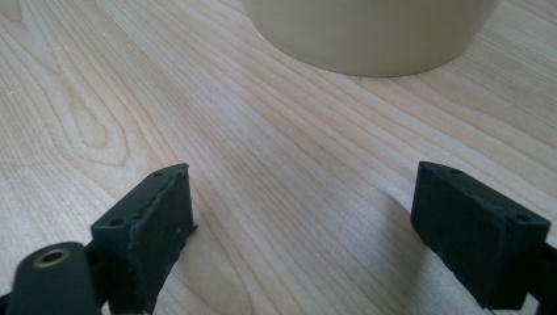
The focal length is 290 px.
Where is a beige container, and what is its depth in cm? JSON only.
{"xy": [368, 33], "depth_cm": 11.4}
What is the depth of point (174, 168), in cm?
8.3
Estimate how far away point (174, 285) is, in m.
0.091
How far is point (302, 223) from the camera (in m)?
0.101
